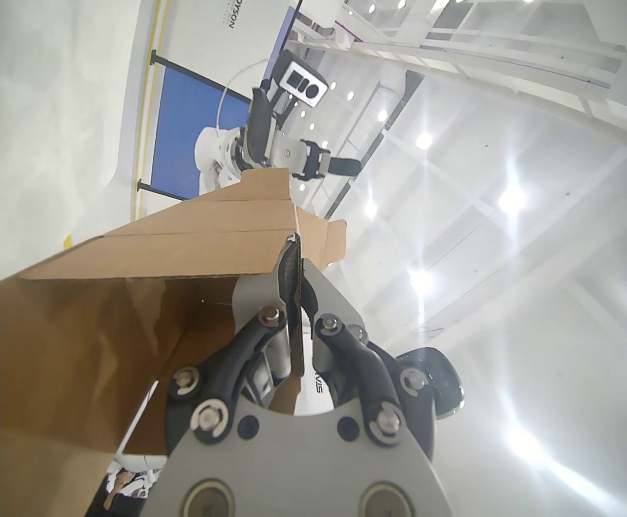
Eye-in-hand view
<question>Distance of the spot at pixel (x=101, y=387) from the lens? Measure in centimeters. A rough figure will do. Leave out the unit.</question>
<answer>12</answer>
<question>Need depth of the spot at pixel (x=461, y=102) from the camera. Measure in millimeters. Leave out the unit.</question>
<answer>4104</answer>
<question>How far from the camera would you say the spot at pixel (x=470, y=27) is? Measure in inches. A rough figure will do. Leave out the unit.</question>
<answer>136</answer>
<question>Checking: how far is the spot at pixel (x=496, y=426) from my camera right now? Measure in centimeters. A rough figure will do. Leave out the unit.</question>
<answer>316</answer>
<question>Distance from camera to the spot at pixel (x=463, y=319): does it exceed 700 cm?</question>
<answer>no</answer>
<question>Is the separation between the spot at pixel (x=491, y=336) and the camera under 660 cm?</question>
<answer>yes</answer>
